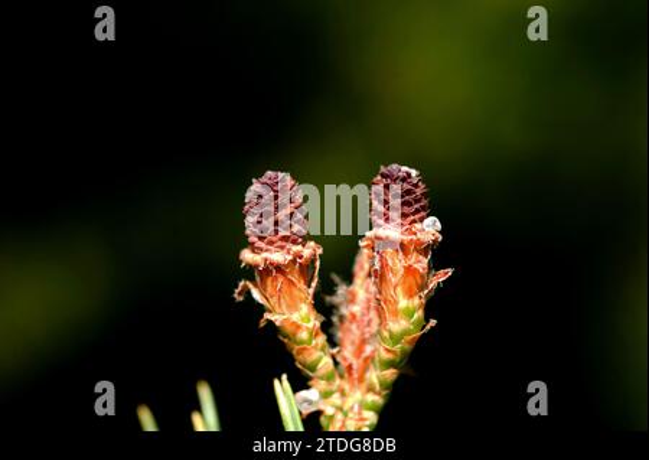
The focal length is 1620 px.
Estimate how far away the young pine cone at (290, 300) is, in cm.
14.4
